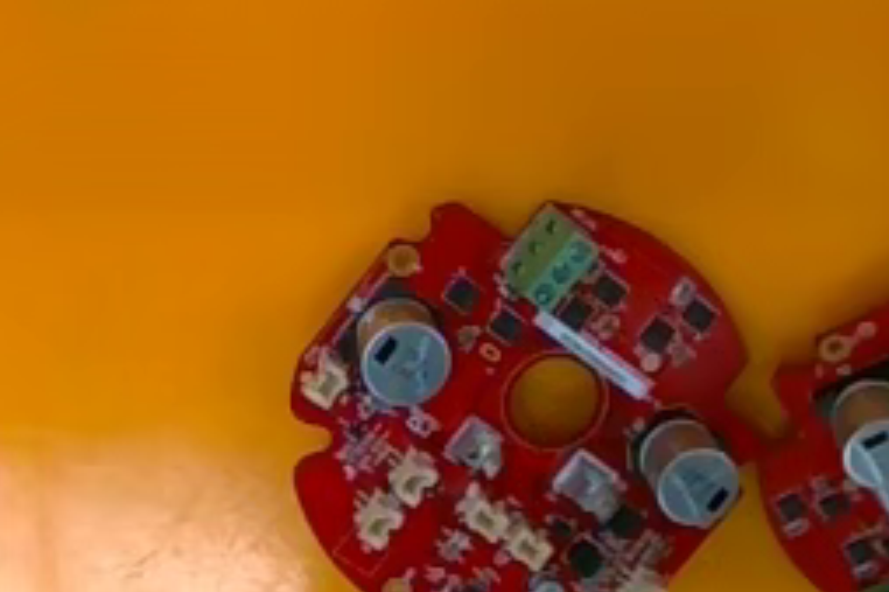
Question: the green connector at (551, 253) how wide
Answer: 0.7 in

